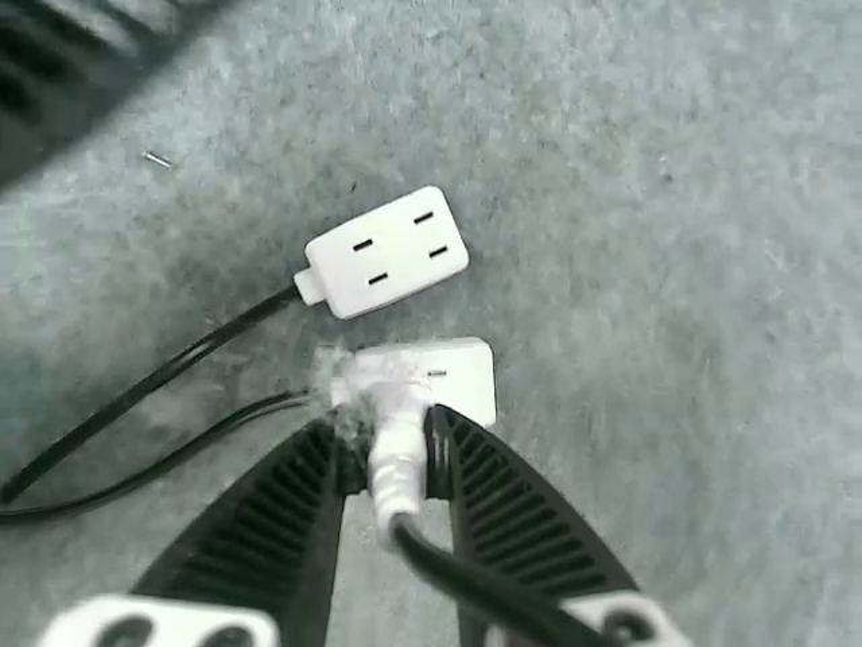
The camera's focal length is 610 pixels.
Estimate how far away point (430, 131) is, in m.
0.21
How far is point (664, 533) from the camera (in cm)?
25.2
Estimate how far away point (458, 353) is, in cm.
20.6
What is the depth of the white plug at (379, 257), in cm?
20.7
